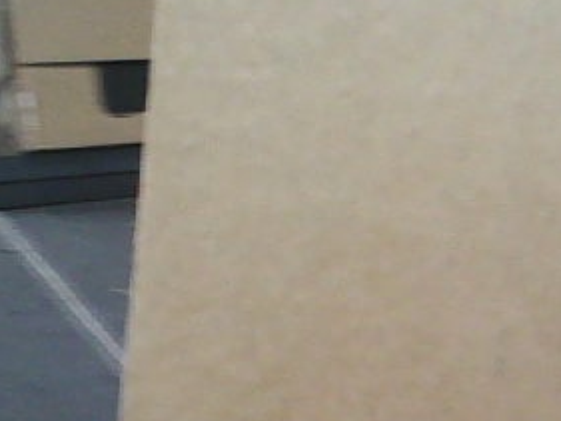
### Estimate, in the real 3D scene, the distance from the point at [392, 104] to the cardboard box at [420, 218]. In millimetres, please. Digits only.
10

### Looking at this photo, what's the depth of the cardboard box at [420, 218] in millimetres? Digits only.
83

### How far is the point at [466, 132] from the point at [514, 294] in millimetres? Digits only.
14

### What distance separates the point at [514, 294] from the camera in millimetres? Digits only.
81

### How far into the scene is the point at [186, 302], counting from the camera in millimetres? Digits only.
85

